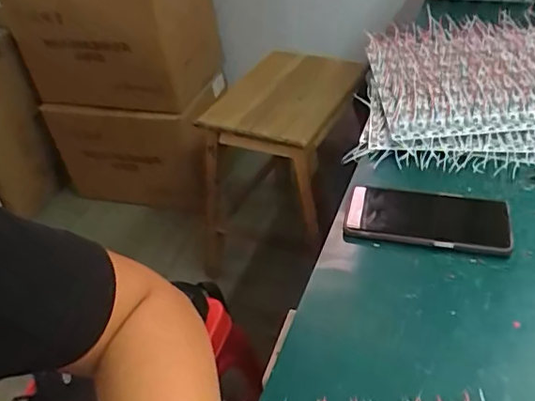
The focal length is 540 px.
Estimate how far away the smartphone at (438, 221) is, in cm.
55.7
